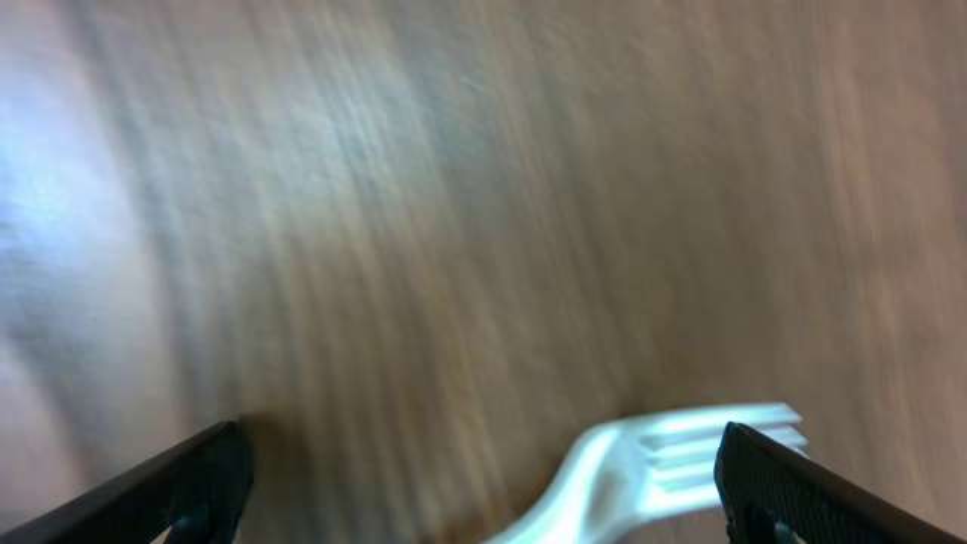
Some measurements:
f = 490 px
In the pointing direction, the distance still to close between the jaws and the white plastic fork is 0.013 meters.
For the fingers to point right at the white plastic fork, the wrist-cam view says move down.
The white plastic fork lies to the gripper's right.
